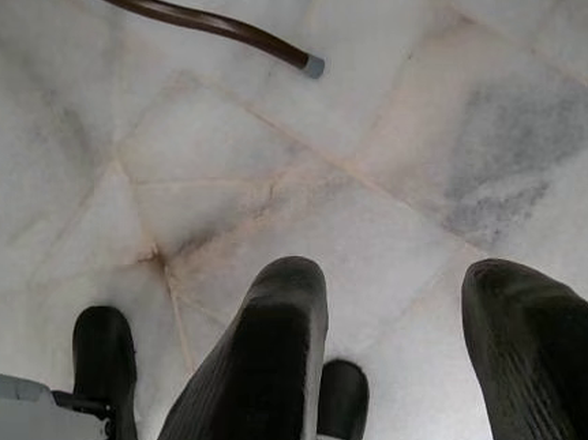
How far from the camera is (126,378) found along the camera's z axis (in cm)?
64.1

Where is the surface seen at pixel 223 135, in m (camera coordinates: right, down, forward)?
(-0.088, -0.105, 0.693)

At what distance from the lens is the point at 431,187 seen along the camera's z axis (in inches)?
26.03

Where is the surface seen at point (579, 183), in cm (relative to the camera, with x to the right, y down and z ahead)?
(34.0, -4.4, 64.7)

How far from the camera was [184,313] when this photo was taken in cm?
66.4

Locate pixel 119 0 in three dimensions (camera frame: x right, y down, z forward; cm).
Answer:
(-17.9, -22.5, 57.8)

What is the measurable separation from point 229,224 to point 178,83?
0.19 metres

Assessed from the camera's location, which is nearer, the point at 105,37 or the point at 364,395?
the point at 364,395

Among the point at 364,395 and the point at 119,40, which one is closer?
the point at 364,395

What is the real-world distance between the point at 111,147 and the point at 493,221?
479 mm

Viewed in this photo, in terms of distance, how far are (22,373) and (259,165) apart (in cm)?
38.2

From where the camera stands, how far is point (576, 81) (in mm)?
667

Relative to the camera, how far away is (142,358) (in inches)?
26.02

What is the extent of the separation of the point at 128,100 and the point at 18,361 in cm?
35.0

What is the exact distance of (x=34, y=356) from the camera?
26.48 inches

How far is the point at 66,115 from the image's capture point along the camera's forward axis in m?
0.72

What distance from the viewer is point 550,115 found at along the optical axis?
0.66 meters

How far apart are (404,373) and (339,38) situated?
1.375 feet

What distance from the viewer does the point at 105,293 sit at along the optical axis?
677mm

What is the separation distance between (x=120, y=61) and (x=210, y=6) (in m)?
0.14

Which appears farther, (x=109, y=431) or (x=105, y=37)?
(x=105, y=37)
